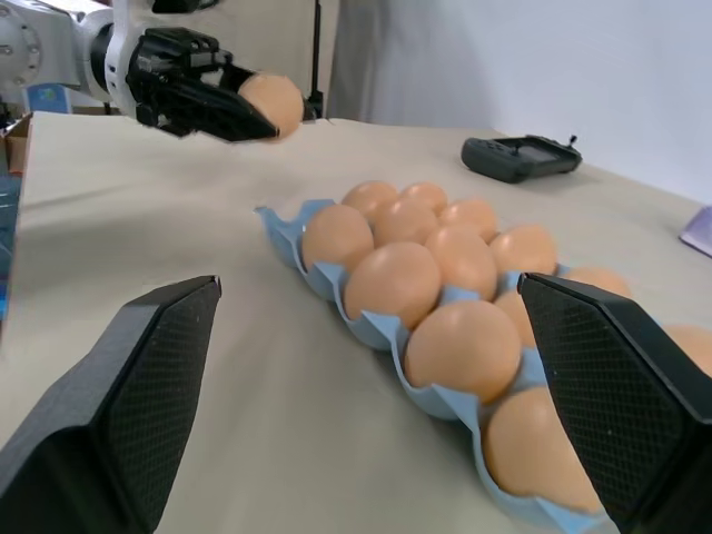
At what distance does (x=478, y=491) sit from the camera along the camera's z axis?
0.523 ft

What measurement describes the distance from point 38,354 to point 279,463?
0.12 meters

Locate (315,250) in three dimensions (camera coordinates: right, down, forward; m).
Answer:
(-0.019, -0.007, 0.236)

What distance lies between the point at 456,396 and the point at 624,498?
3.60 inches

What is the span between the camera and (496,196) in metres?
0.49

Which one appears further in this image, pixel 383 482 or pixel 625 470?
pixel 383 482

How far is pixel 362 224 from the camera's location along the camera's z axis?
0.25m

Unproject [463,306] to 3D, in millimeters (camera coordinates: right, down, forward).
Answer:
(46, 17, 180)

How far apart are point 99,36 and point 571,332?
0.990 ft

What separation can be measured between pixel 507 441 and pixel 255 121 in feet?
0.72

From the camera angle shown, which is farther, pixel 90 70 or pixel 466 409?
pixel 90 70

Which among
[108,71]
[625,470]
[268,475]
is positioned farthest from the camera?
[108,71]

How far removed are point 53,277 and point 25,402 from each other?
97mm

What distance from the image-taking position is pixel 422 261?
210 mm

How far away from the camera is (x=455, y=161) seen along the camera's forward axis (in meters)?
0.62

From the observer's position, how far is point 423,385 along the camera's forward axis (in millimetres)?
171

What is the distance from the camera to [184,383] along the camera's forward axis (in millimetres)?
79

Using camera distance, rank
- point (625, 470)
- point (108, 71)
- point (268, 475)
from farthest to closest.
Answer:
1. point (108, 71)
2. point (268, 475)
3. point (625, 470)

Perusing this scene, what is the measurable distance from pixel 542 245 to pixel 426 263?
93 millimetres

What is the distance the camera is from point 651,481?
0.201 ft

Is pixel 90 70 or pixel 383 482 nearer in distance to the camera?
pixel 383 482

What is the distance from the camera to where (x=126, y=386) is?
6.1 centimetres

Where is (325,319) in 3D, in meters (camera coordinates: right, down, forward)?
(-0.014, 0.030, 0.241)
